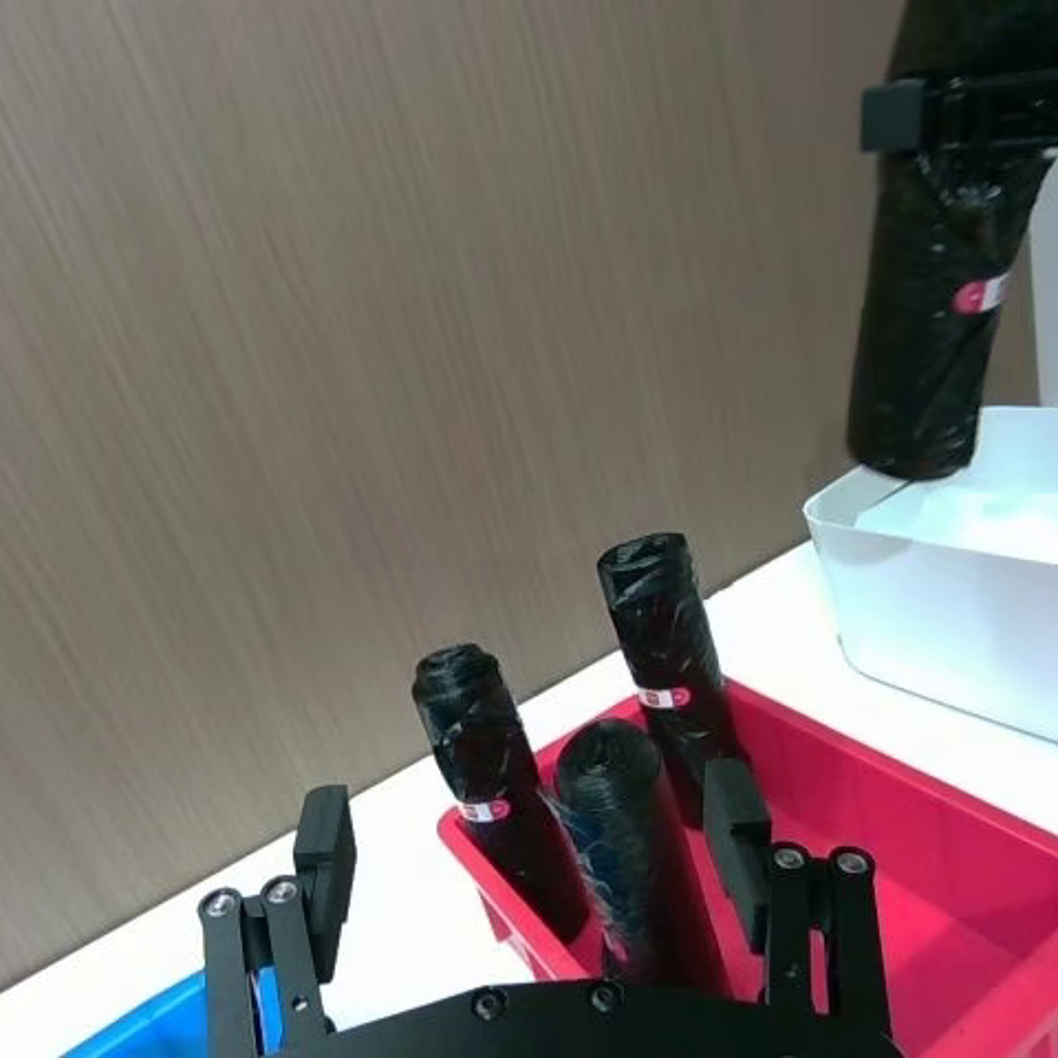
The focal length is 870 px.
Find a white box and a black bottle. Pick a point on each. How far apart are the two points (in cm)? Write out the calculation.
White box: pixel (1015, 589), depth ~ 42.3 cm
Black bottle: pixel (468, 710), depth ~ 38.7 cm
Gap across the image ~ 27.2 cm
Depth gap = 42.3 - 38.7 = 3.6 cm
Straight-line distance = sqrt(gap across the image**2 + depth gap**2) = sqrt(27.2**2 + 3.6**2) = 27.4 cm
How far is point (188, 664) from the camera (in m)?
0.538
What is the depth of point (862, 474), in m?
0.570
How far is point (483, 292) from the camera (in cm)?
57.8
